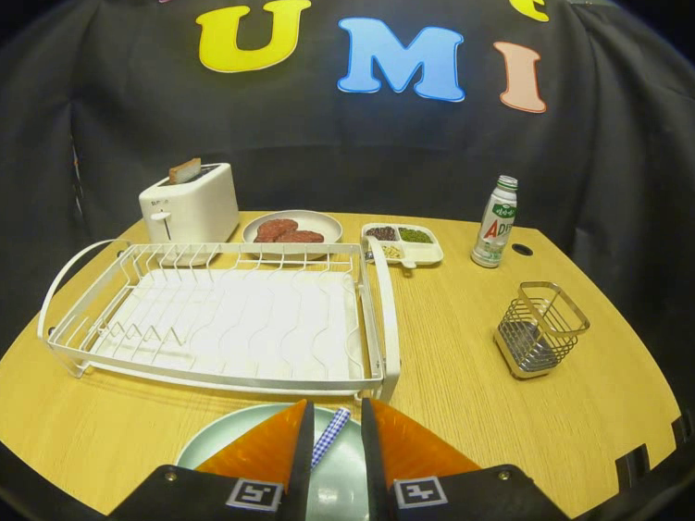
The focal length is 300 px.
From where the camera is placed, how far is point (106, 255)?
1.767 feet

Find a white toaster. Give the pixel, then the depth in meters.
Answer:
(191, 204), 0.429 meters

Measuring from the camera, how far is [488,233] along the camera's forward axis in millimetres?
516

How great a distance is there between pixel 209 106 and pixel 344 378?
788 mm

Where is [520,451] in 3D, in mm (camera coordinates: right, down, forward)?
(172, 207, 201)

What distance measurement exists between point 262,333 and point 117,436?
0.238 metres

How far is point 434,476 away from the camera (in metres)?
0.068

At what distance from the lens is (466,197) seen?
33.82 inches

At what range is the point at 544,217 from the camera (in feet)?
2.952

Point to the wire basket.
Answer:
(539, 328)

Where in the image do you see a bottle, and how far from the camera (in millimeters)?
(496, 222), 496 millimeters

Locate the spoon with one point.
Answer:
(331, 434)

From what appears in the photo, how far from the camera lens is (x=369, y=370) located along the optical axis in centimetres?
31.4

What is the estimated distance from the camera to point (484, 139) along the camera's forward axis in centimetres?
77.1

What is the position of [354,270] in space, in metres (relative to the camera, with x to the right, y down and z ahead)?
(0.012, 0.019, 0.503)

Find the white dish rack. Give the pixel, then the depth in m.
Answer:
[223,319], 0.382 m

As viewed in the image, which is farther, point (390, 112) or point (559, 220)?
point (559, 220)

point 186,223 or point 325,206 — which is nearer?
point 186,223

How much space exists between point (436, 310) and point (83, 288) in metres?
0.639

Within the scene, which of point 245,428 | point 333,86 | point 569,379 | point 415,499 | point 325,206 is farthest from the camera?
point 325,206

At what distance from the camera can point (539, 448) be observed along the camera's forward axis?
0.199 metres

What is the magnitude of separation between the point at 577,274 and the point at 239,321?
0.688m

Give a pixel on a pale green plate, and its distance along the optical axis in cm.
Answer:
(339,495), 17.3 cm
